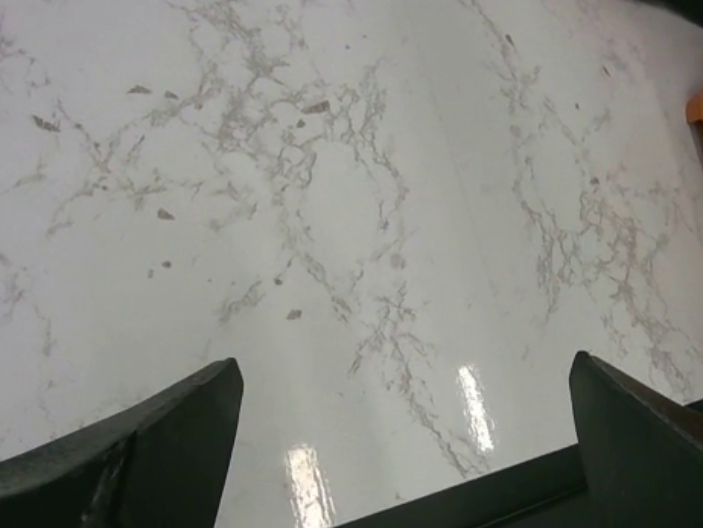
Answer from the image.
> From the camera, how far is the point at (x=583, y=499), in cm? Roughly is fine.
44
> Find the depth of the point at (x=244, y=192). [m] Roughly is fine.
0.42
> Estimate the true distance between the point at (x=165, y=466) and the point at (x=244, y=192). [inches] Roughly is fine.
13
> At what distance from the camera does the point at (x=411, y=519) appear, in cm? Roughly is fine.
39
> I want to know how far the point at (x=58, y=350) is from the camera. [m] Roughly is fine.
0.35
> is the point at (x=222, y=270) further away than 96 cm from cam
No
